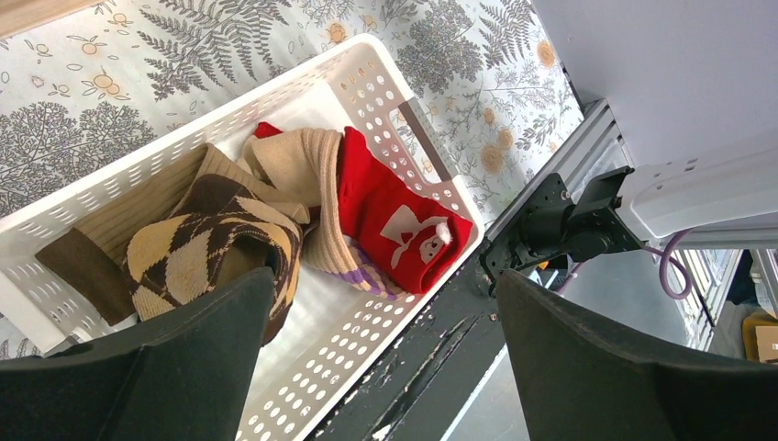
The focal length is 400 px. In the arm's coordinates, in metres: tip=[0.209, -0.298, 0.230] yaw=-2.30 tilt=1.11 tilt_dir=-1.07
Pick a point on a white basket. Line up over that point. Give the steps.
White basket: at (341, 91)
Where the gripper would land: (287, 275)
Gap right in the picture ≈ 0.076 m
Gap up in the picture ≈ 0.176 m
Picture right, in the arm's axes = (cos(yaw), sin(yaw)) = (cos(-2.30), sin(-2.30)) = (-0.666, -0.746)
Picture up, in the arm's axes = (-sin(yaw), cos(yaw)) = (0.746, -0.666)
Move = gap right · picture right + gap up · picture up = 0.076 · (-0.666, -0.746) + 0.176 · (0.746, -0.666) = (0.081, -0.174) m
Target = tip + move = (0.209, -0.298) + (0.081, -0.174) = (0.290, -0.472) m
Distance to move = √(0.081² + (-0.174)²) = 0.192 m
Already lined up (within 0.02 m)? 0.192 ≥ 0.02, so no
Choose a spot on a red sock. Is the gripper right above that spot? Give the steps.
Red sock: at (412, 234)
Where the gripper would land: (287, 275)
Gap right in the picture ≈ 0.135 m
Gap up in the picture ≈ 0.038 m
Picture right, in the arm's axes = (cos(yaw), sin(yaw)) = (cos(-2.30), sin(-2.30)) = (-0.666, -0.746)
Picture up, in the arm's axes = (-sin(yaw), cos(yaw)) = (0.746, -0.666)
Move = gap right · picture right + gap up · picture up = 0.135 · (-0.666, -0.746) + 0.038 · (0.746, -0.666) = (-0.062, -0.126) m
Target = tip + move = (0.209, -0.298) + (-0.062, -0.126) = (0.147, -0.424) m
Distance to move = √((-0.062)² + (-0.126)²) = 0.140 m
Lined up (within 0.02 m)? 0.140 ≥ 0.02, so no
